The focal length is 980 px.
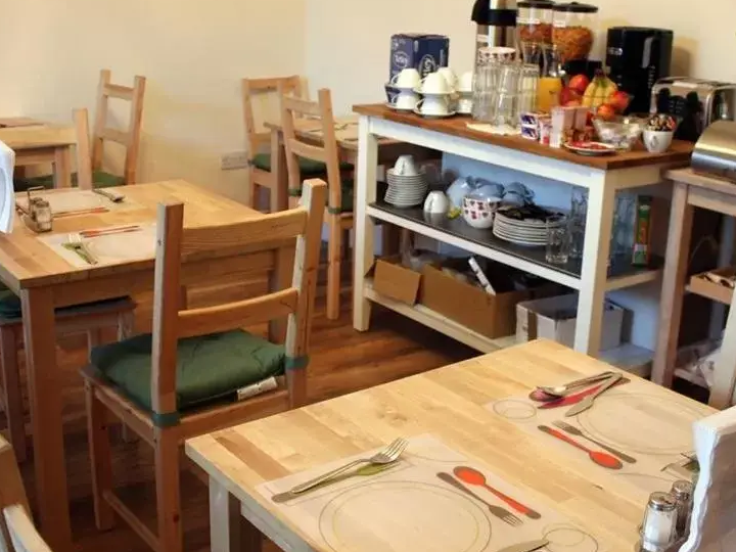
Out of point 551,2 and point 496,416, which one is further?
point 551,2

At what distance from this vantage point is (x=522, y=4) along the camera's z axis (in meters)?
3.22

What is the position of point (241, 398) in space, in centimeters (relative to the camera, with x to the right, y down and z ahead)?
(-28, 27, 214)

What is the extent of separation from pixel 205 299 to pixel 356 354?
2.65ft

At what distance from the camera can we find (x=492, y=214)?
10.8ft

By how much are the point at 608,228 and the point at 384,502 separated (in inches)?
66.3

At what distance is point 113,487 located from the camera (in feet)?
8.56

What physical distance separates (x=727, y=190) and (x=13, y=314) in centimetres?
187

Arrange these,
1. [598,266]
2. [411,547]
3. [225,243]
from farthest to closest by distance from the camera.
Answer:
1. [598,266]
2. [225,243]
3. [411,547]

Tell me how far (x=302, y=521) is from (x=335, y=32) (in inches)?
151

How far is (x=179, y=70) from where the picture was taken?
4.65 metres

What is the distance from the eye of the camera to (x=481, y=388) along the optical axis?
1.57 m

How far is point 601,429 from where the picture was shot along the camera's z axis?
56.9 inches

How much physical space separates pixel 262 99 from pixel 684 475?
3.91 meters

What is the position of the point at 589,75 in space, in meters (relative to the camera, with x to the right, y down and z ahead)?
(0.72, -0.65, 3.20)

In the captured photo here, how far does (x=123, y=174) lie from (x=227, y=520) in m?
3.47

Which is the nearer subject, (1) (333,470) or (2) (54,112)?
(1) (333,470)

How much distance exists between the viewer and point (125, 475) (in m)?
2.67

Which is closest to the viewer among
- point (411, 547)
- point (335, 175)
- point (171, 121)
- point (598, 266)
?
point (411, 547)

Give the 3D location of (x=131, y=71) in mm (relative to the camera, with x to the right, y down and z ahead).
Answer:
(-1100, -953, 4509)

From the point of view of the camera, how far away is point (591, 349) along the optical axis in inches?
112

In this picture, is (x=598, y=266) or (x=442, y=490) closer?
(x=442, y=490)

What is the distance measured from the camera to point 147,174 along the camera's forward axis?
4.68 meters
